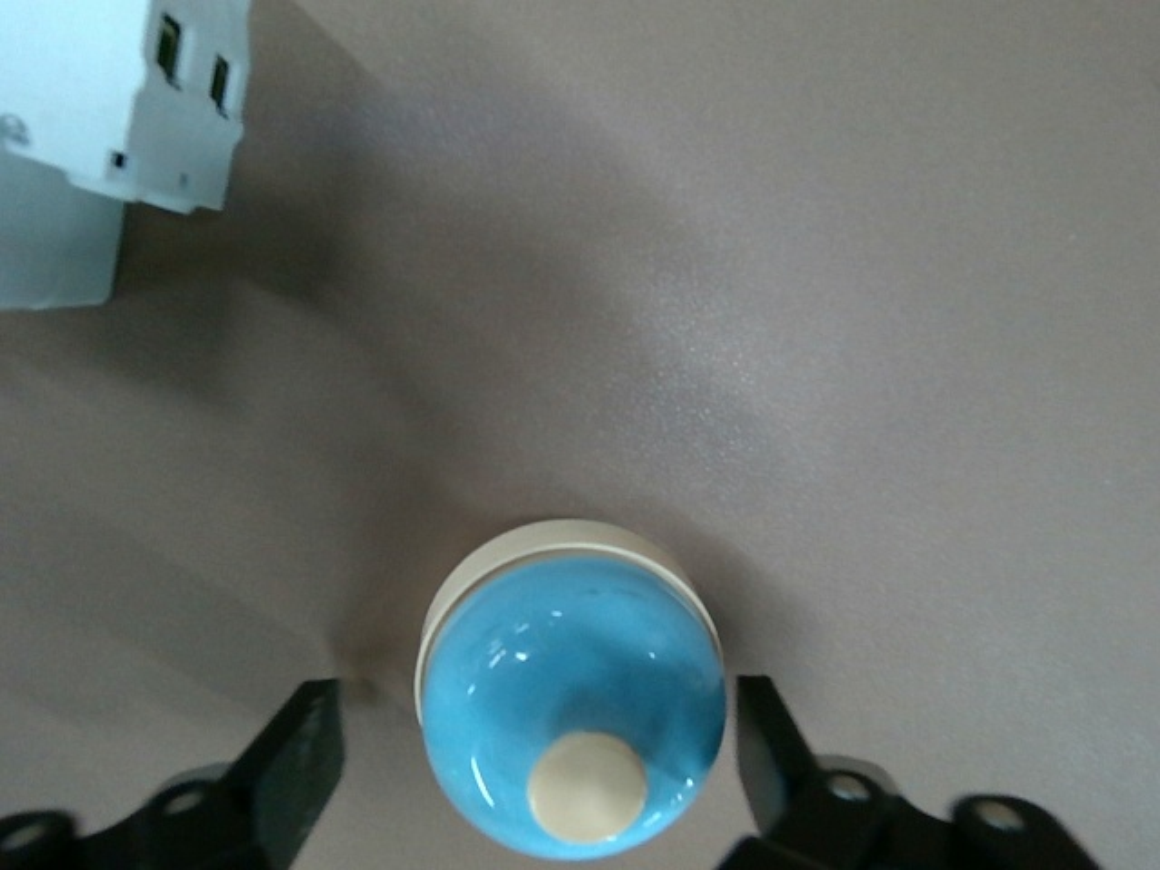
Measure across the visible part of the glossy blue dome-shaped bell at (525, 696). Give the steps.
Physical size ≈ 5.7 cm
Opposite edges: (421, 714), (719, 665)
Size in pixels = √((719 - 421)² + (714 - 665)²) = 302 px
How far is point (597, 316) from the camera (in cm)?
13.8
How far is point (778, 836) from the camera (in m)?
0.09
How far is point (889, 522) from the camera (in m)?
0.15
